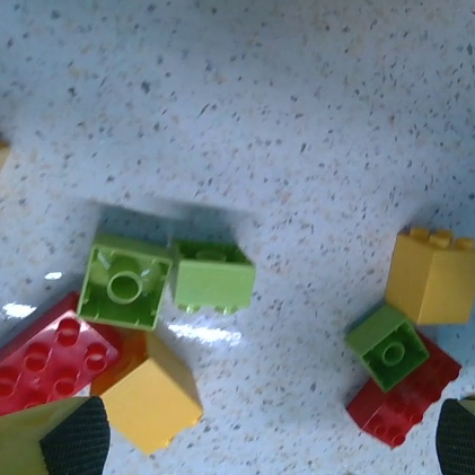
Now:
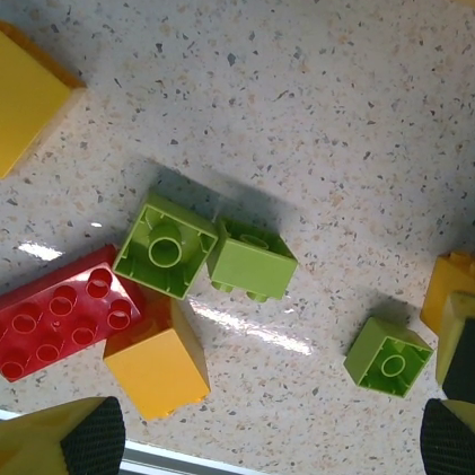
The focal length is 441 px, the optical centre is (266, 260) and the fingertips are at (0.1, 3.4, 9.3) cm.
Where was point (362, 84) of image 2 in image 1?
[280, 80]
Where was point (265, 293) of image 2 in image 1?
[232, 305]
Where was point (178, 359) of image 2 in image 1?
[163, 387]
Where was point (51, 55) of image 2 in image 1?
out of view
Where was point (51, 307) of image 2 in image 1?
[26, 366]
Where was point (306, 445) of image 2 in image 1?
[318, 441]
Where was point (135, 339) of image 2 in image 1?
[117, 377]
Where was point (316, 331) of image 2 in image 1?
[298, 328]
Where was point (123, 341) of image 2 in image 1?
[106, 382]
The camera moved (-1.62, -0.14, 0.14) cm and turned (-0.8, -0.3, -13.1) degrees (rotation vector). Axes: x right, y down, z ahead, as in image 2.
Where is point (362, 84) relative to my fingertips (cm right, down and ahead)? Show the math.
Match in image 1: (280, 80)
Lens distortion: small
With the camera's turn undone = (280, 80) rotated by (0.8, 0.3, 13.1) degrees = (324, 81)
Shift in x = 324 - 362 = -38 px
Pixels from centre = 324 - 266 = 58 px
Depth = (focal length · move right - pixels from centre · move ahead) / shift = (441 · (-1.62) - 58 · 0.14) / (-38) = (-714.42 - 8.12) / (-38) = -722.54 / (-38) = 19.0 cm
Right of the camera = (x - centre x) · depth / focal length = (362 - 266) · 19.0 / 441 = 4.1 cm
Down from the camera = (y - centre y) · depth / focal length = (84 - 260) · 19.0 / 441 = -7.6 cm
From the fingertips = (right, down, depth) - fingertips = (4.1, -7.6, 19.0) - (0.1, 3.4, 9.3) = (4.0, -11.0, 9.7) cm
Would the fingertips close on that exact spot? no
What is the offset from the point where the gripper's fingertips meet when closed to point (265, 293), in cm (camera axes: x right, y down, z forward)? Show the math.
Match in image 1: (232, 305)
Lens distortion: small
With the camera's turn undone = (232, 305) rotated by (0.8, 0.3, 13.1) degrees = (226, 290)
Shift in x = 226 - 265 = -39 px
Pixels from centre = 226 - 266 = -40 px
Depth = (focal length · move right - pixels from centre · move ahead) / shift = (441 · (-1.62) - (-40) · 0.14) / (-39) = (-714.42 - (-5.6)) / (-39) = -708.82 / (-39) = 18.2 cm
Right of the camera = (x - centre x) · depth / focal length = (265 - 266) · 18.2 / 441 = 0.0 cm
Down from the camera = (y - centre y) · depth / focal length = (293 - 260) · 18.2 / 441 = 1.4 cm
From the fingertips = (right, down, depth) - fingertips = (0.0, 1.4, 18.2) - (0.1, 3.4, 9.3) = (-0.1, -2.0, 8.9) cm
Would the fingertips close on that exact spot? no
